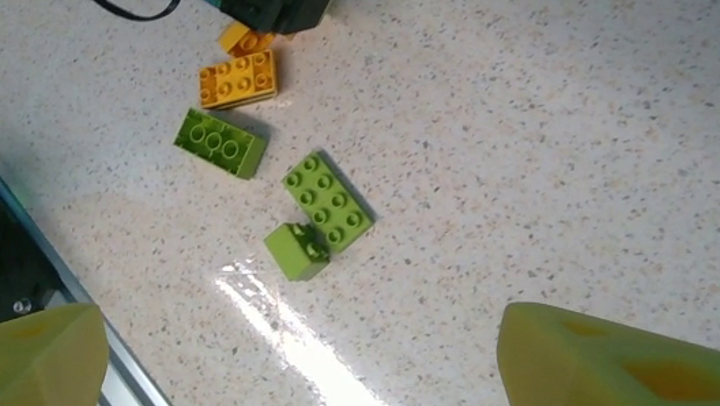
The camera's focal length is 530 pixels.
Prompt: The spot occupied by the green brick at pixel (293, 244) is where the green lego at pixel (207, 138) needs to end up; what move in the camera's left/right, up/down and forward/back directions gets it there?
Response: 63 mm to the right; 65 mm down; 59 mm back

Prompt: Is the green lego at pixel (207, 138) narrow enough to fit in a gripper that opens to 61 mm? Answer yes or no.
Response: Yes

